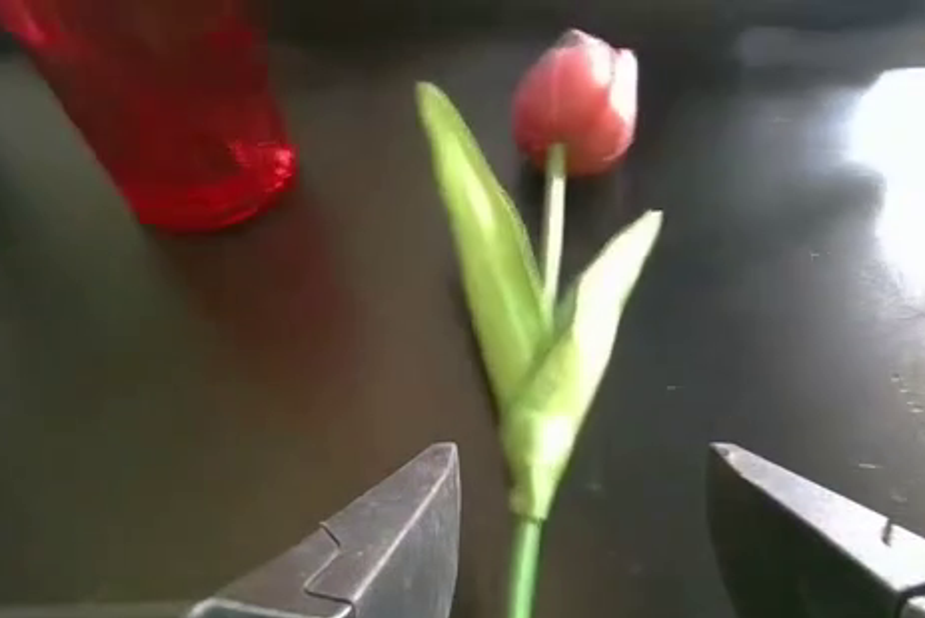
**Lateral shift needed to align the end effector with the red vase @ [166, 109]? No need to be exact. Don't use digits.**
Ten centimetres left

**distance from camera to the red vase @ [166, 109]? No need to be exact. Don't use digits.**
Sixteen centimetres

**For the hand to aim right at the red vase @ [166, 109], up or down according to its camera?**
Up

